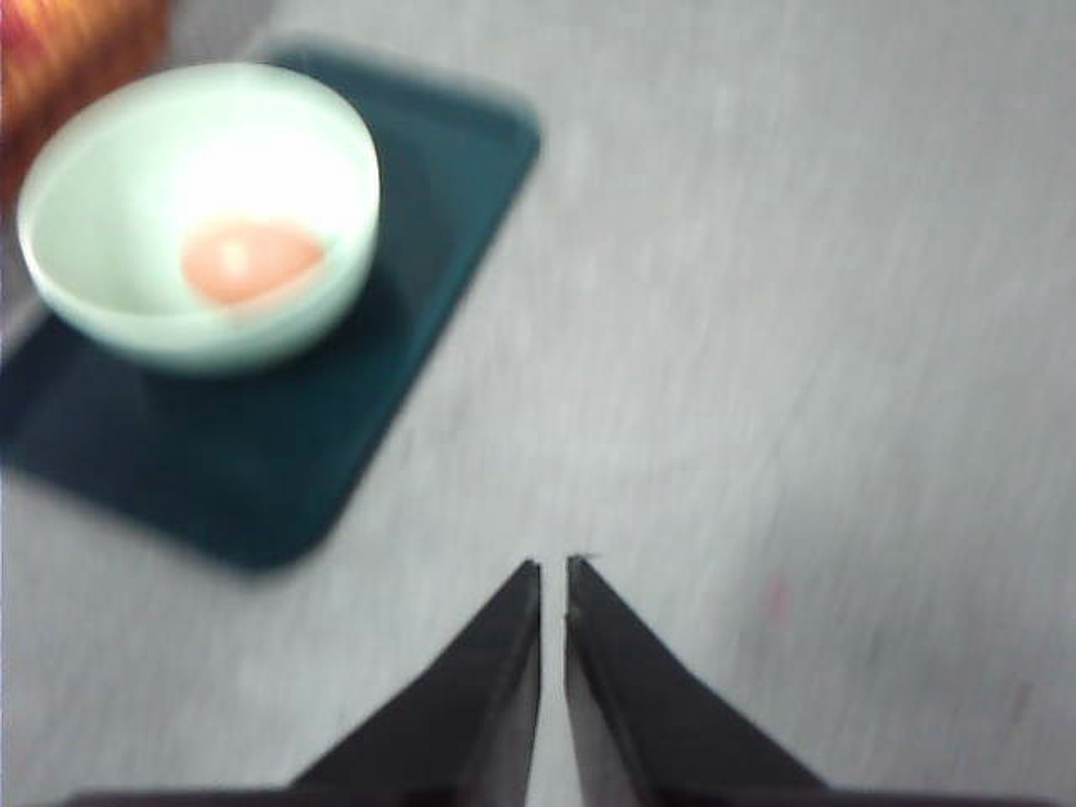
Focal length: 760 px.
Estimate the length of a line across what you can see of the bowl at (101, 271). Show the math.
Real size: about 13.3 cm
Edge pixels: (15, 218), (379, 218)
Size in pixels = 379 - 15 = 364 px
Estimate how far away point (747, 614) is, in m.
0.288
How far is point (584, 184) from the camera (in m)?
0.399
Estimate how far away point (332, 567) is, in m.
0.291
